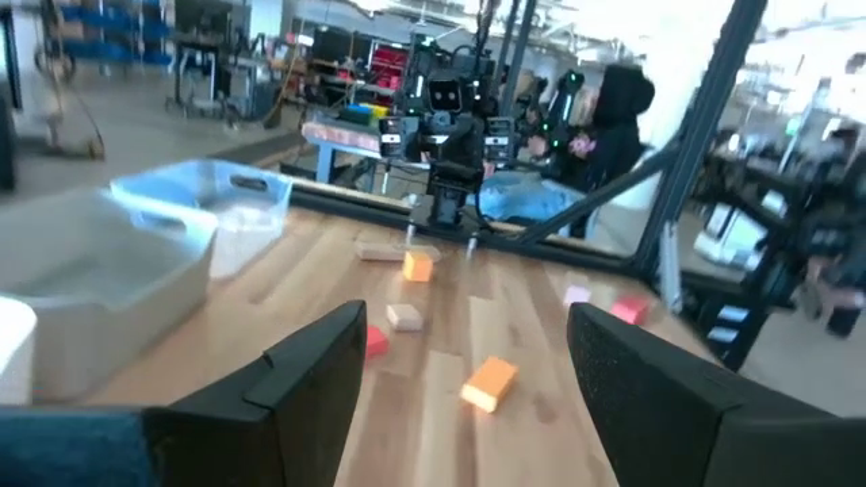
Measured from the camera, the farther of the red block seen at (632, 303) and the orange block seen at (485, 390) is the red block.
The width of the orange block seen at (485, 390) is 0.032 m.
